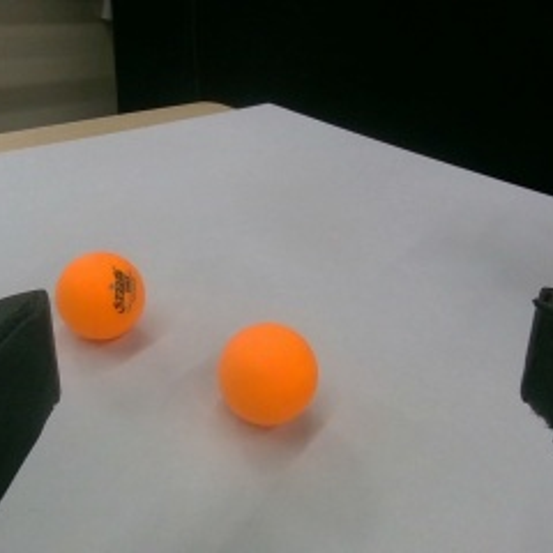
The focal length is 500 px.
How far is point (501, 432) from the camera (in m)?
0.22
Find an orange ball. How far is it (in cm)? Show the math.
Pixel: (268, 365)
Endpoints: (268, 323), (268, 425)
Size in the image = 425 - 323 = 102 px
True size ~ 3.8 cm
Depth = focal length * true size / size in the image = 500 * 3.8 / 102 = 18.6 cm
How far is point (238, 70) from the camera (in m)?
1.23
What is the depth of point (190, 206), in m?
0.37
